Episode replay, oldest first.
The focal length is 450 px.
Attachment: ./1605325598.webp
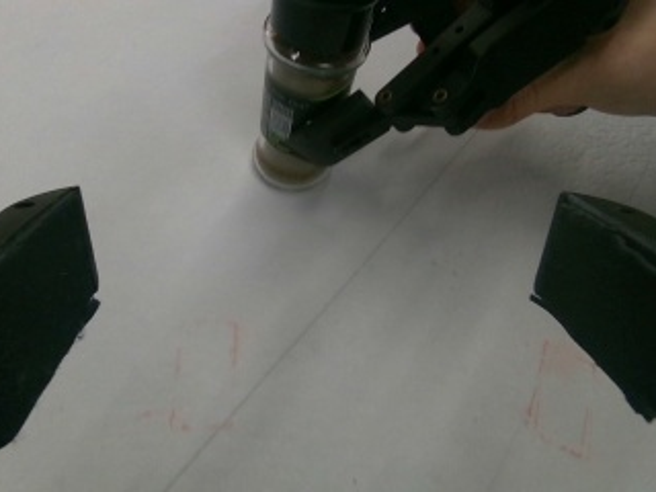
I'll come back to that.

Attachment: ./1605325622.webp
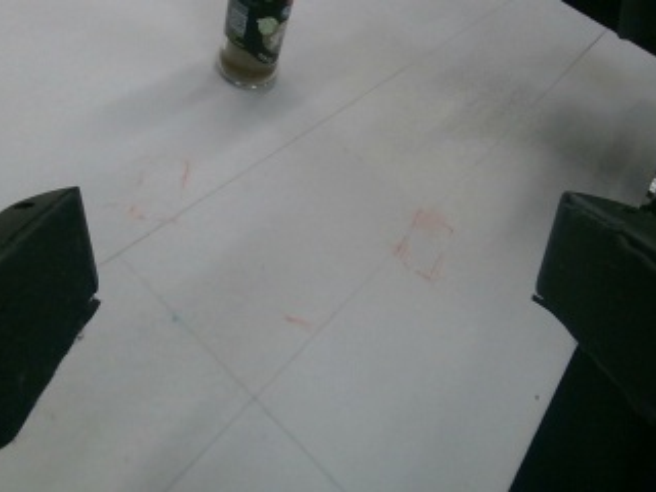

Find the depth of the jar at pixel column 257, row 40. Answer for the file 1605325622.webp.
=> about 25.7 cm
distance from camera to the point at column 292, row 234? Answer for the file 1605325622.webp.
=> about 23.7 cm
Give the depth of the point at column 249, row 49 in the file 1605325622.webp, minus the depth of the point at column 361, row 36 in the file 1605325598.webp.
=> 10.3 cm
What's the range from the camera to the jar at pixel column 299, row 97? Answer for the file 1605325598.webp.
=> about 17.4 cm
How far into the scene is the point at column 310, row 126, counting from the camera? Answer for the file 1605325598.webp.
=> about 18.5 cm
